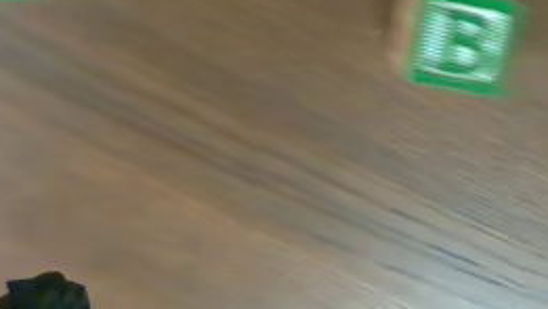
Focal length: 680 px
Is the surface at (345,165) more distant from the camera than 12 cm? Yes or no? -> yes
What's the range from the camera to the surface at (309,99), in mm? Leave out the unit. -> 235
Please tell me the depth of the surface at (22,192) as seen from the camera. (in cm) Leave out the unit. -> 25.1
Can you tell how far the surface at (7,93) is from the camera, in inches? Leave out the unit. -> 9.4
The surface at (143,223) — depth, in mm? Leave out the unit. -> 254
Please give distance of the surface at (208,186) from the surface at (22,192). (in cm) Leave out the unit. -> 6.2
